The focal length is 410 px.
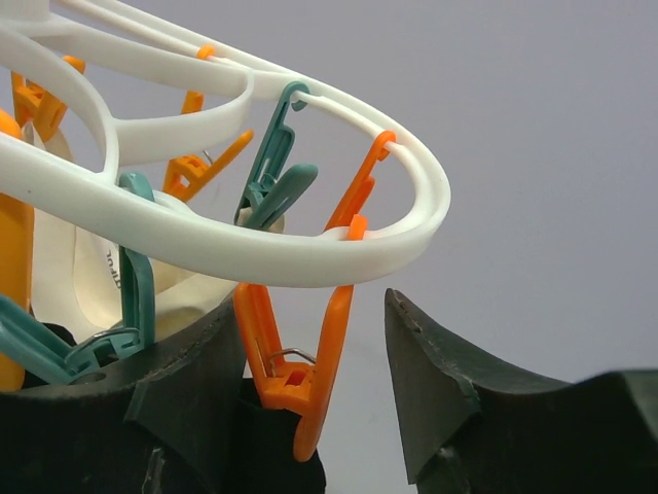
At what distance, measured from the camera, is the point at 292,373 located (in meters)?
0.121

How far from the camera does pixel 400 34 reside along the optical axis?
31.6cm

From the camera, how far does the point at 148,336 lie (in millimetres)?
105

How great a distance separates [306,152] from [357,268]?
0.282m

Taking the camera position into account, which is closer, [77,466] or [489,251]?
[77,466]

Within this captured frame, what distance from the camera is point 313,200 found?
37.1 centimetres

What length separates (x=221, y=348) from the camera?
0.358 feet

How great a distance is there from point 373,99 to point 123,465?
0.317 meters

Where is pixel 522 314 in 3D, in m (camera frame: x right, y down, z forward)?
(0.174, 0.059, 0.367)

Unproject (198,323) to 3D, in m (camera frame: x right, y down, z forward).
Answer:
(-0.036, 0.020, 0.110)

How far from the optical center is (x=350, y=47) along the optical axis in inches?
12.81

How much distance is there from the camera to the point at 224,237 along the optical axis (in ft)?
0.272

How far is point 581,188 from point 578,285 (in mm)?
83

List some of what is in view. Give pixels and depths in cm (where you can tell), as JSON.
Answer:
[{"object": "black cloth", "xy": [266, 458], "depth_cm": 12.5}, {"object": "orange clothespin", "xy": [308, 359]}, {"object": "ring", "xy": [207, 247]}]

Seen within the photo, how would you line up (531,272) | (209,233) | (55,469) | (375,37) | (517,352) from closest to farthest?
1. (55,469)
2. (209,233)
3. (375,37)
4. (531,272)
5. (517,352)

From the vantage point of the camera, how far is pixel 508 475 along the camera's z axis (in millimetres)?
54

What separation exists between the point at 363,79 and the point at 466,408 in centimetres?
31.3

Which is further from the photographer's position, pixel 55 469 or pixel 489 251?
pixel 489 251
